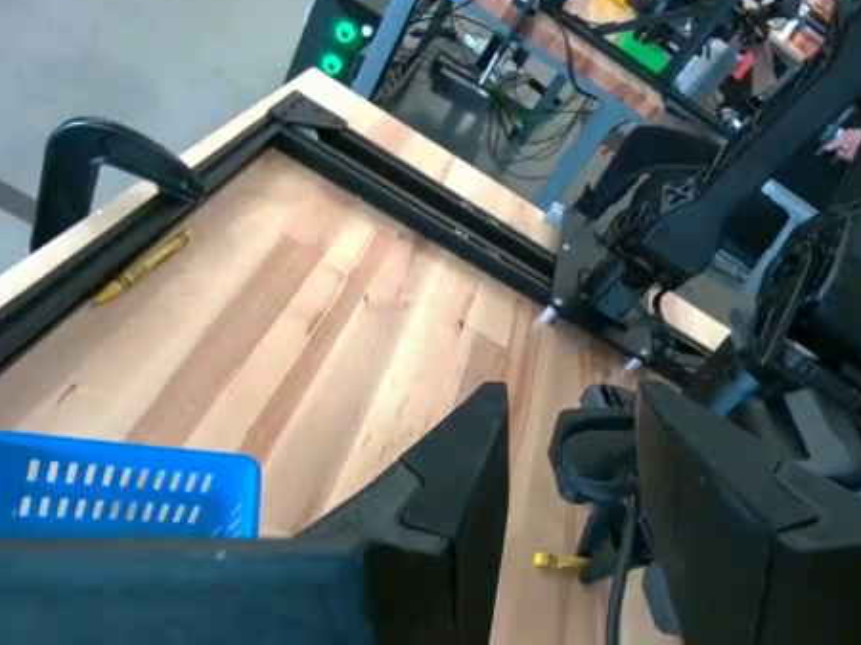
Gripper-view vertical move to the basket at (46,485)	down
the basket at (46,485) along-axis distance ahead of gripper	0.13 m
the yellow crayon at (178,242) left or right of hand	left
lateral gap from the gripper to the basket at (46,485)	left by 0.22 m
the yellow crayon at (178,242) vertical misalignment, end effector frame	down by 0.05 m
